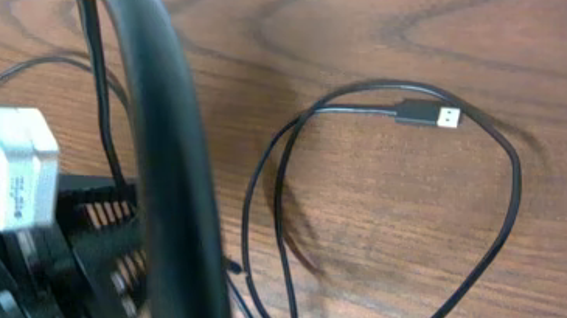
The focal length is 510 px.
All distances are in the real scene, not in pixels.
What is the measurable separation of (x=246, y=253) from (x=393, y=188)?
0.12 metres

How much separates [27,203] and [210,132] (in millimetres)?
216

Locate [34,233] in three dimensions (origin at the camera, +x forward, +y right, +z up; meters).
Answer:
(0.224, -0.118, -0.035)

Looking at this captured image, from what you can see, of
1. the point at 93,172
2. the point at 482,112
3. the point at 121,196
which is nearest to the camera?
the point at 121,196

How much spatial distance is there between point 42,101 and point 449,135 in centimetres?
36.4

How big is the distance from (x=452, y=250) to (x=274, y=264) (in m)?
0.12

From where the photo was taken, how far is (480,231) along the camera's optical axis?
340mm

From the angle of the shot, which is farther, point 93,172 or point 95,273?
point 93,172

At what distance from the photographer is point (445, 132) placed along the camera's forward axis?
36.0cm

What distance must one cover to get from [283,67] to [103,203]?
0.19 metres

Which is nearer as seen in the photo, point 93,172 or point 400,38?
point 400,38

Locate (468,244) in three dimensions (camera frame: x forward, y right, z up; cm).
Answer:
(34.0, 11.8, -5.6)

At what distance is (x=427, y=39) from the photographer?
1.234ft

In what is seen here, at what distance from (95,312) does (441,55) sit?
11.15 inches

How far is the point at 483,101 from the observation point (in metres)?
0.36

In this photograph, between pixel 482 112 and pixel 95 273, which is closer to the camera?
pixel 95 273

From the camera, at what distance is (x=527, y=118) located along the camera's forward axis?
34.8 centimetres

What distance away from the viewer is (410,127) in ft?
1.20

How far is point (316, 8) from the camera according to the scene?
1.331 feet

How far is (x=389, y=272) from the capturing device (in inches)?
13.77

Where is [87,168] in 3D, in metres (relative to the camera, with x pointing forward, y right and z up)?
(0.438, -0.177, -0.008)

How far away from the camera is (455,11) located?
1.231 feet

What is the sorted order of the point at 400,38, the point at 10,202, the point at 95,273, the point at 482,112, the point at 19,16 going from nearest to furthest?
the point at 10,202 < the point at 95,273 < the point at 482,112 < the point at 400,38 < the point at 19,16
